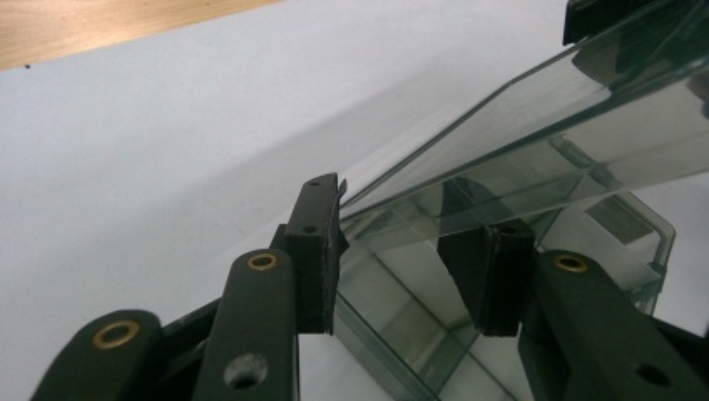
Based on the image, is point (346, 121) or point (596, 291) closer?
point (596, 291)

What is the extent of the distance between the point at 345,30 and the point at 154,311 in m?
0.260

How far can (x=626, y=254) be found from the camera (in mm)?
205

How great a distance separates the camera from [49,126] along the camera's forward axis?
7.41 inches

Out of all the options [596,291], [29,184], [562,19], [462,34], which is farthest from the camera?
[562,19]

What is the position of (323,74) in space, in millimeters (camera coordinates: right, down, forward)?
(-24, -95, 273)

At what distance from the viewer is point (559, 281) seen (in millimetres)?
69

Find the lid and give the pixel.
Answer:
[567, 107]

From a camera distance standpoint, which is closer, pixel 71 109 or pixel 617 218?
pixel 71 109

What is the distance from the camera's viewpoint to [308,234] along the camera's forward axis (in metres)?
0.079

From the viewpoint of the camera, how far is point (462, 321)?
7.05 inches

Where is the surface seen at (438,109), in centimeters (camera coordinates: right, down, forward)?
(6.8, -7.4, 29.2)

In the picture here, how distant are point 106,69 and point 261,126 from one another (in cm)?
9.8

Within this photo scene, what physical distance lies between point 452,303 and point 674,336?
0.120m

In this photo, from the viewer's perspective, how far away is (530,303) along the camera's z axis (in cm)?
7.7

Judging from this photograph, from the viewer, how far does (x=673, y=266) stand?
271 millimetres

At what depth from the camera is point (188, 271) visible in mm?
171

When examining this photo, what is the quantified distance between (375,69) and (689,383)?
28.1 centimetres
